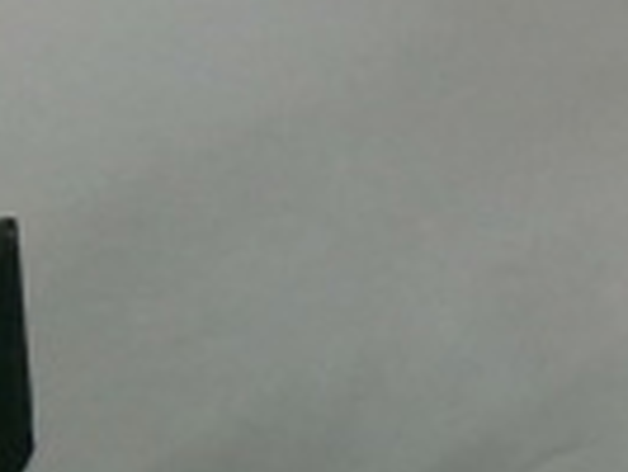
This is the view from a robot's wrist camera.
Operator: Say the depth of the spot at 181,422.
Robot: 0.132 meters
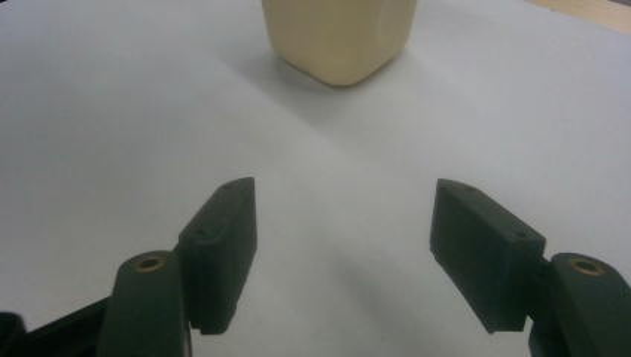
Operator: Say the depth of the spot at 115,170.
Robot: 0.192 meters
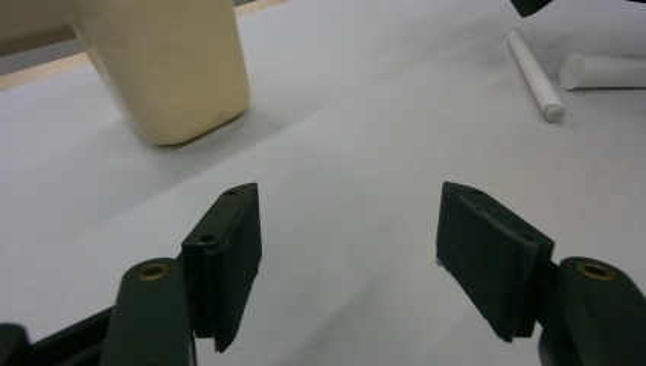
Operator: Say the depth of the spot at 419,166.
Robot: 0.211 meters
